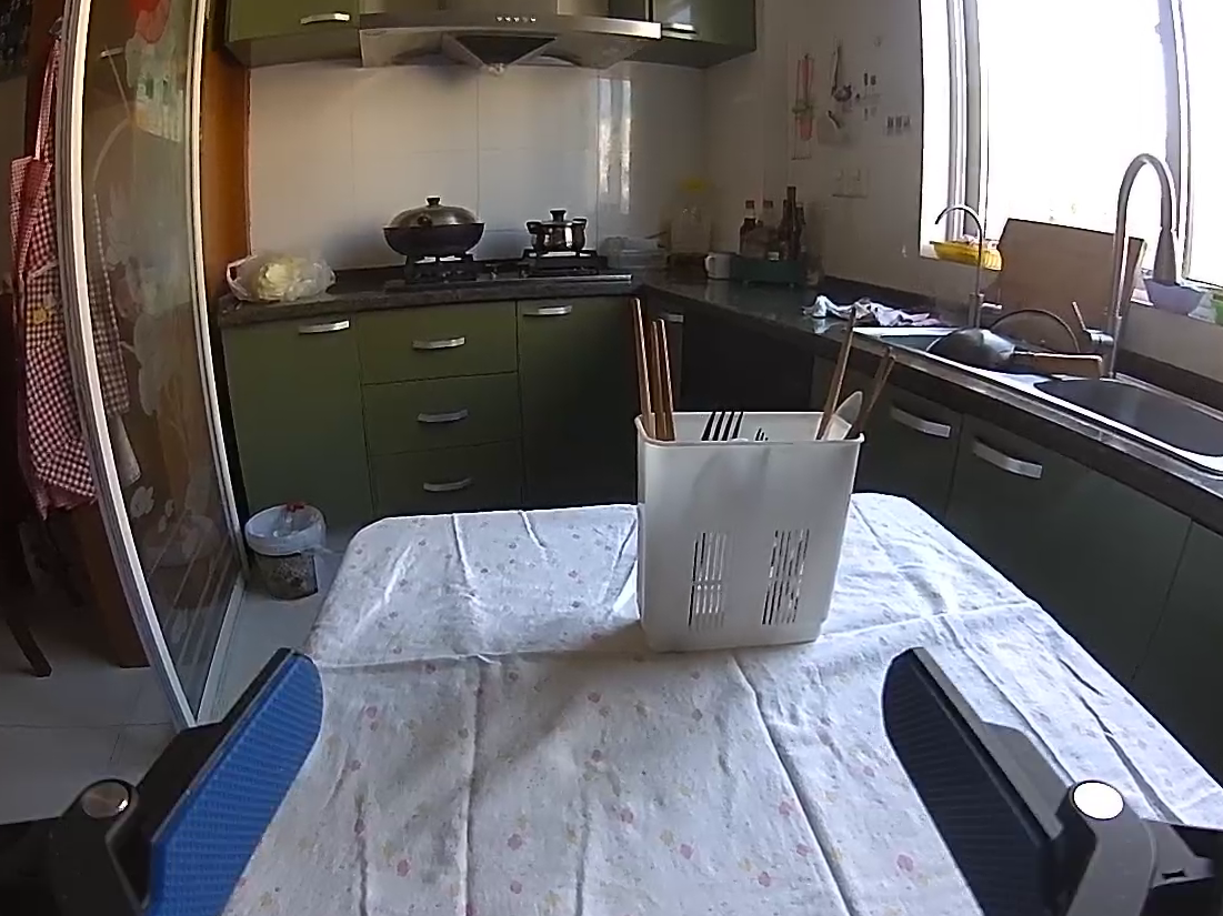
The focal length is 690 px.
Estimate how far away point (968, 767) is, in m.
0.079
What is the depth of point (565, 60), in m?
2.180
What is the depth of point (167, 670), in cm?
108.6
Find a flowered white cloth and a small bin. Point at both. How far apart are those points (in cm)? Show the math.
Flowered white cloth: at (572, 879), depth ≈ 29.0 cm
Small bin: at (739, 524), depth ≈ 43.4 cm
Gap across the image ≈ 19.4 cm
Depth gap = 43.4 − 29.0 = 14.4 cm
Straight-line distance = √(gap across the image² + depth gap²) = √(19.4² + 14.4²) = 24.2 cm
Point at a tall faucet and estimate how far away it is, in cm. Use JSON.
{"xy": [1146, 158], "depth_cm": 77.6}
